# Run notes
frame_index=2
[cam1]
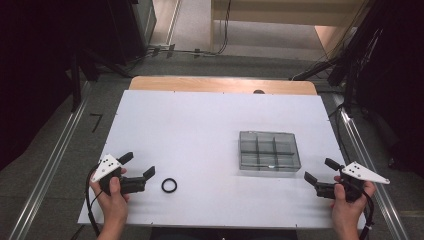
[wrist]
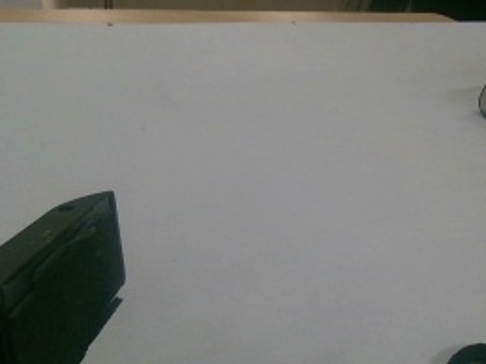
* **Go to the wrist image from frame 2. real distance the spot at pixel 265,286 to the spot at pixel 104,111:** 6.2 inches
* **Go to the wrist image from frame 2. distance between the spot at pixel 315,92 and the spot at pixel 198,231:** 7.3 inches
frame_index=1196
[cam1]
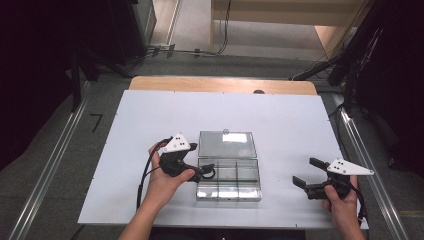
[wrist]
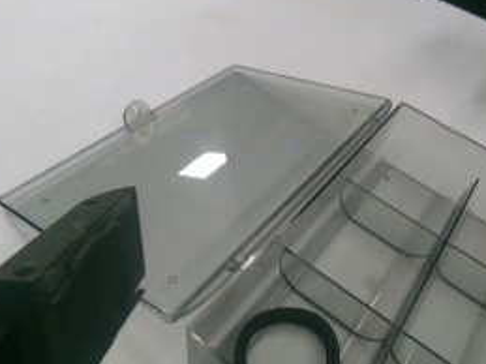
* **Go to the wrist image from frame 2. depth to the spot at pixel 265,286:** 6.4 inches
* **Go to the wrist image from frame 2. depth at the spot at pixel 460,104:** 13.7 inches
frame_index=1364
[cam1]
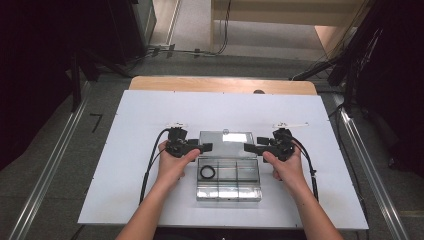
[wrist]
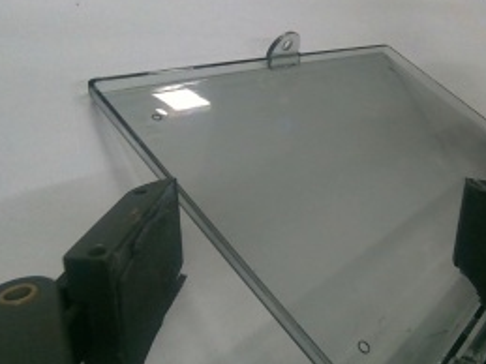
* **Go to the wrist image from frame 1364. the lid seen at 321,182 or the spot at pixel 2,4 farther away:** the lid seen at 321,182
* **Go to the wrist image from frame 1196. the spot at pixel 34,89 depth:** 10.6 inches
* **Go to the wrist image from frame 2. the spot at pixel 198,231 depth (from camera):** 7.2 inches
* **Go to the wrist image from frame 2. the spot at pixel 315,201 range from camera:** 8.4 inches
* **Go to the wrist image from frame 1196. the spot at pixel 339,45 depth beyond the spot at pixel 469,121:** 2.1 inches
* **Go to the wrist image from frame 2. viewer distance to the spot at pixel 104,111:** 10.1 inches
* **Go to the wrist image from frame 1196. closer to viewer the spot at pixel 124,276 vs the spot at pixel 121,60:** the spot at pixel 124,276
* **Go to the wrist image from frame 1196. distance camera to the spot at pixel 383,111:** 9.0 inches
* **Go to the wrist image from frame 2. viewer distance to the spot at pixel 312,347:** 5.7 inches
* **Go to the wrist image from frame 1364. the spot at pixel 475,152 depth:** 9.5 inches
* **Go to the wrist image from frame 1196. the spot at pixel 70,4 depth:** 13.6 inches
